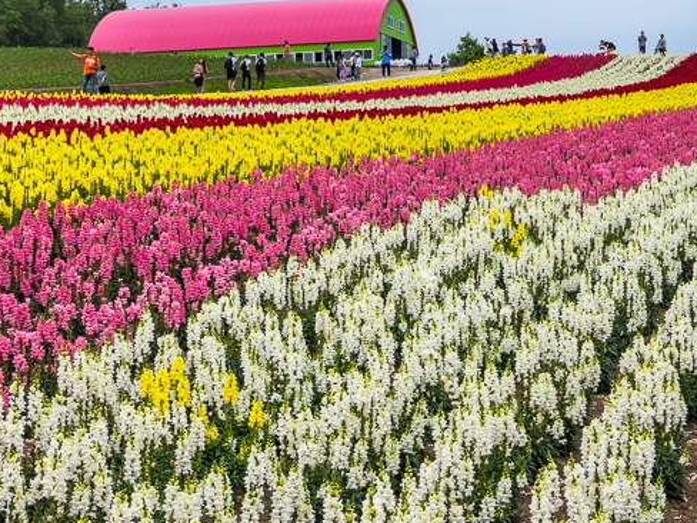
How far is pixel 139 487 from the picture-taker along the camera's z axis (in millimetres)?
5720

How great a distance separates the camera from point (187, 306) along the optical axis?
33.9 ft

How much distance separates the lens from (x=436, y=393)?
8288 mm

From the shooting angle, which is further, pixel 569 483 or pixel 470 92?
pixel 470 92

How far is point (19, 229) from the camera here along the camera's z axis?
11.0 meters

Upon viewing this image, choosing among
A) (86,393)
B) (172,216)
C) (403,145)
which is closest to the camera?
(86,393)

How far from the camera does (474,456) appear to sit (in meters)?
6.73

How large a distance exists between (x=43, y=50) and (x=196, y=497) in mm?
59131

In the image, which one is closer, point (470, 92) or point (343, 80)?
point (470, 92)

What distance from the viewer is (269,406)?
7.67 metres

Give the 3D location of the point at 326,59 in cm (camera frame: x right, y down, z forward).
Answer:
(-122, -1112, 5869)

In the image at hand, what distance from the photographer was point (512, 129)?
23516 mm

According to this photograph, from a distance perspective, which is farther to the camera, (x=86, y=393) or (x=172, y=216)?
(x=172, y=216)

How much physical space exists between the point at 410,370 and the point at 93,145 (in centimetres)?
1101

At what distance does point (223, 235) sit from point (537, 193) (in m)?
5.61

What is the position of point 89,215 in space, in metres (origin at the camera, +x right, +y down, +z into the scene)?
(-2.94, -0.53, 12.25)

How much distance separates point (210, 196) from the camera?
45.3ft

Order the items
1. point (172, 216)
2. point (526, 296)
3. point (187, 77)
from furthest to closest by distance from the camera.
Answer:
point (187, 77)
point (172, 216)
point (526, 296)

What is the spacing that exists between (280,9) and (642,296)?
68.9 meters

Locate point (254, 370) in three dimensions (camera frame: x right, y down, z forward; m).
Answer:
(-0.68, 0.79, 7.81)

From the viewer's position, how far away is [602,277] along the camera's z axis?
1103cm

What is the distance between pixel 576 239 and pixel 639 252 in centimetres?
106

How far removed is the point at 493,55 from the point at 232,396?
62.6 meters
